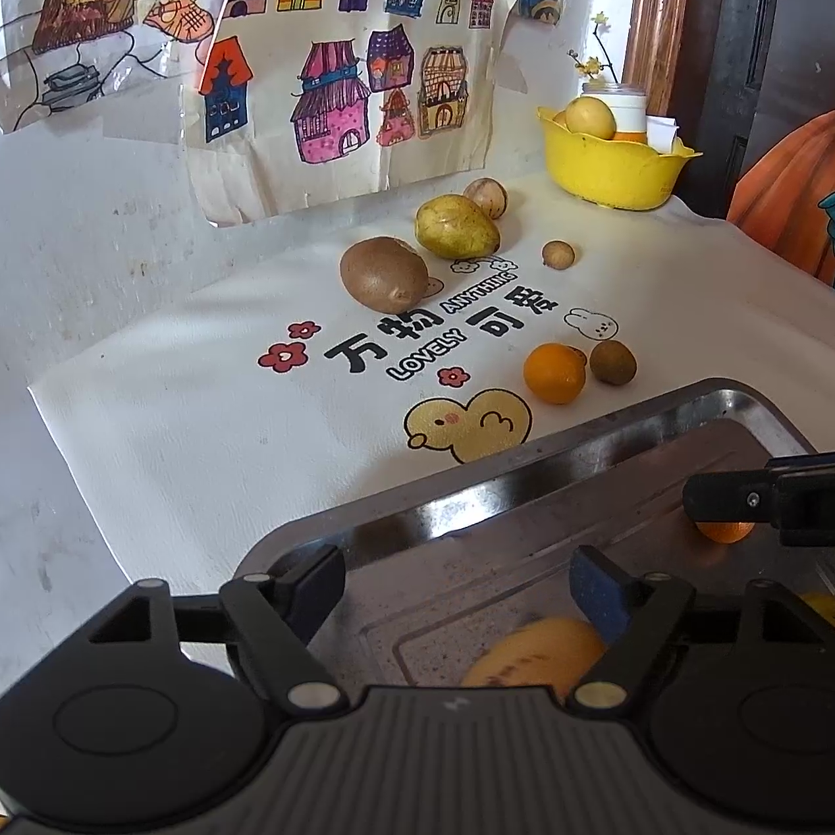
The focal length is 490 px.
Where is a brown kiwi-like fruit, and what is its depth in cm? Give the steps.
Pixel: (380, 271)
Endpoints: (345, 287), (424, 263)
Size in pixels = sqrt((424 - 345)^2 + (287 - 263)^2) = 83 px
True size ≈ 5.5 cm
Distance = focal length * true size / size in pixels = 490 * 5.5 / 83 = 32.5 cm
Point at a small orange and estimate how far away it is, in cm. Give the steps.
Pixel: (552, 373)
Endpoints: (523, 367), (585, 379)
Size in pixels = sqrt((585 - 523)^2 + (379 - 367)^2) = 63 px
True size ≈ 3.6 cm
Distance = focal length * true size / size in pixels = 490 * 3.6 / 63 = 28.0 cm
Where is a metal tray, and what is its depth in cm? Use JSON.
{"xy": [454, 556], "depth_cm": 19.1}
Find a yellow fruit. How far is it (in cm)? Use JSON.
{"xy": [589, 116], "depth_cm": 43.9}
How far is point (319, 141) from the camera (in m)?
0.351
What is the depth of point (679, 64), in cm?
48.3
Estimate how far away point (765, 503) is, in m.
0.134
